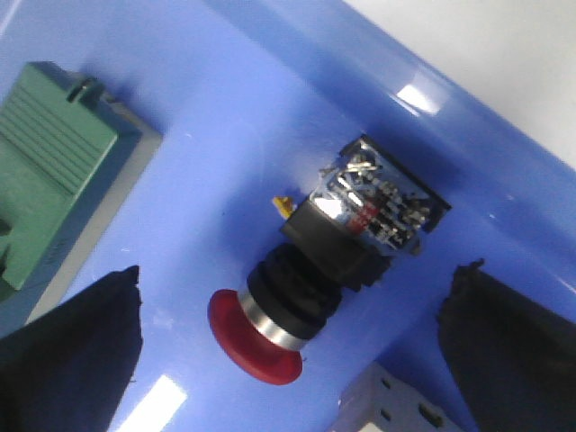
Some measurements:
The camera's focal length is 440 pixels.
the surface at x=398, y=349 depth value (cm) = 16
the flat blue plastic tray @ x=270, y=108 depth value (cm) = 16
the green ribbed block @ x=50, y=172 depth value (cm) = 15
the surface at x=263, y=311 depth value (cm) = 13
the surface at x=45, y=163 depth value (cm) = 15
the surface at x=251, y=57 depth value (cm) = 16
